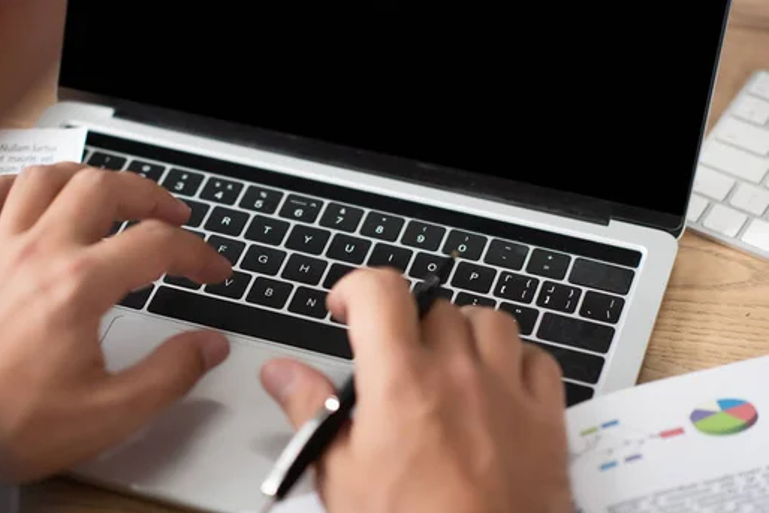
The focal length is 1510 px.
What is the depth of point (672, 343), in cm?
67.3
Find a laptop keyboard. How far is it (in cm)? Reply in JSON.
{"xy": [368, 232], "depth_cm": 71.6}
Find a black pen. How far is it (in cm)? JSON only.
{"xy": [334, 413], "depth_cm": 58.3}
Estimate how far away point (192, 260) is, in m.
0.66
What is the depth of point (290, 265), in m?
0.70
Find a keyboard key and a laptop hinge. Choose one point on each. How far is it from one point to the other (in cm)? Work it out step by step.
Keyboard key: at (252, 322), depth ≈ 68.2 cm
Laptop hinge: at (374, 163), depth ≈ 73.8 cm
Offset in the image plane ≈ 9.6 cm
Depth offset = 73.8 - 68.2 = 5.6 cm
Straight-line distance = √(offset in the image plane² + depth offset²) = √(9.6² + 5.6²) = 11.1 cm
